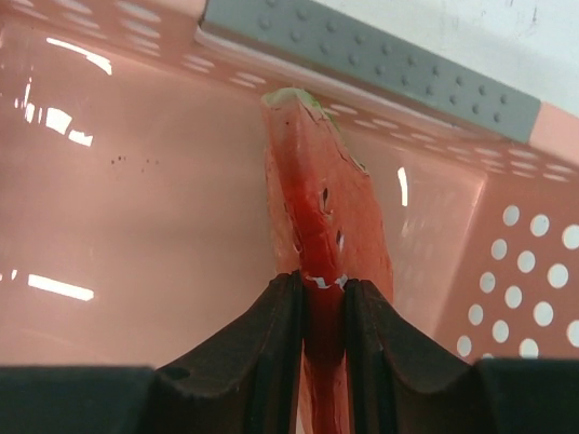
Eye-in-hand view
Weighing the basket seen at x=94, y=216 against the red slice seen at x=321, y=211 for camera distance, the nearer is the red slice.
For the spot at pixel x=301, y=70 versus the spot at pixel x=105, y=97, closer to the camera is the spot at pixel x=301, y=70.
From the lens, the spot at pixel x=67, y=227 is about 16.6 cm away.
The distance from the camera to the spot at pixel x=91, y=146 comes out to 16.2 cm.
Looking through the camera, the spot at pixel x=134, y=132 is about 16.4 cm away.
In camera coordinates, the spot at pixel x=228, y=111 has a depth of 17.0 cm.
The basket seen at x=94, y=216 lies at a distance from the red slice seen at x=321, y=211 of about 8.9 cm.
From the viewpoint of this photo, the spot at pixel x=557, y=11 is 19.4 cm away.
